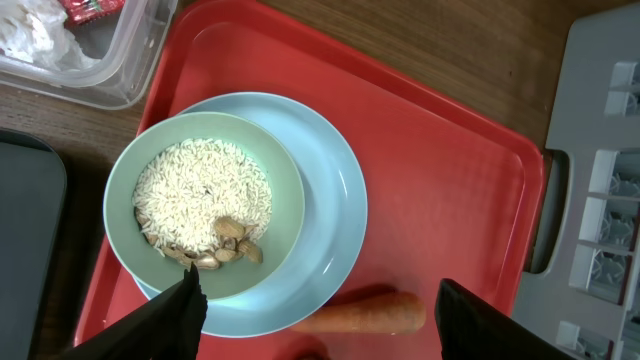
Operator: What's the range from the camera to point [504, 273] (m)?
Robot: I'd say 0.37m.
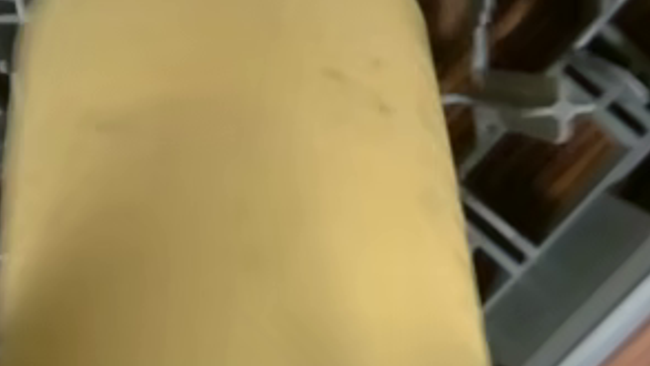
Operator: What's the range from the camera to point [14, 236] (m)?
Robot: I'd say 0.09m.
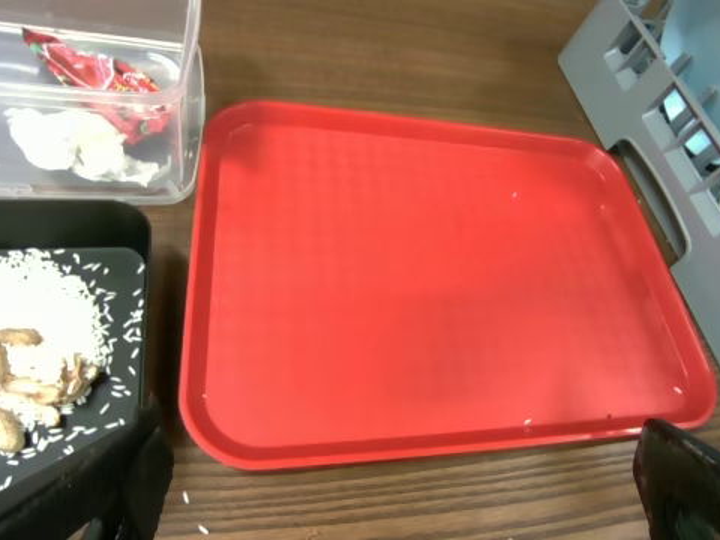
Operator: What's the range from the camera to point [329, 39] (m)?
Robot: I'd say 0.51m.
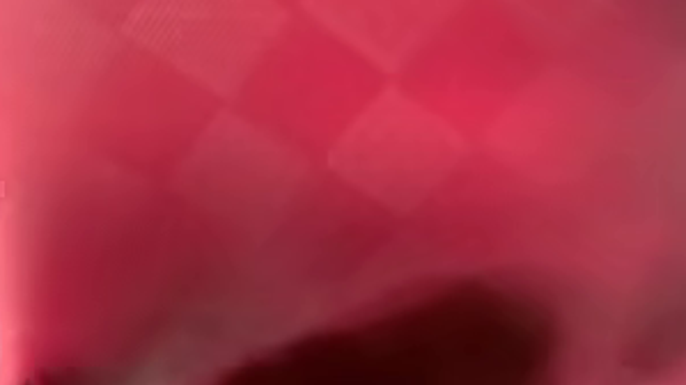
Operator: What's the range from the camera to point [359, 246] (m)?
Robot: I'd say 0.09m.
